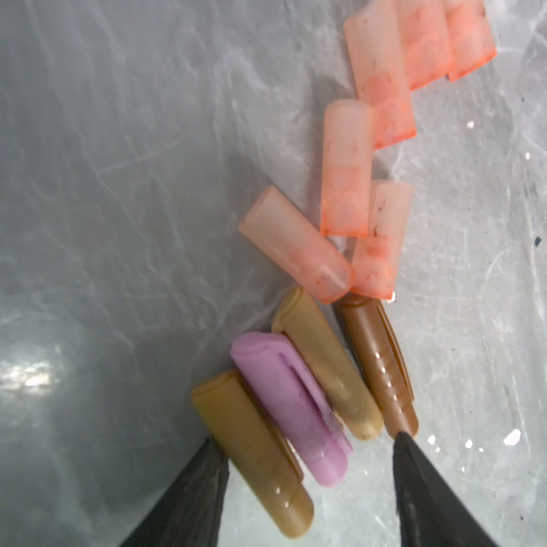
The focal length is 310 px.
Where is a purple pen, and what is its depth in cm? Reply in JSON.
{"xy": [279, 377], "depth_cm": 8.9}
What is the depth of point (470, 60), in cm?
10.4
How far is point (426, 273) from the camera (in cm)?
12.5
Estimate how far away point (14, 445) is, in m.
0.075
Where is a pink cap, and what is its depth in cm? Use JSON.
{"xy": [276, 226], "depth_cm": 8.7}
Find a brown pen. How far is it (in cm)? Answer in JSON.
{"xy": [367, 327], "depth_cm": 10.4}
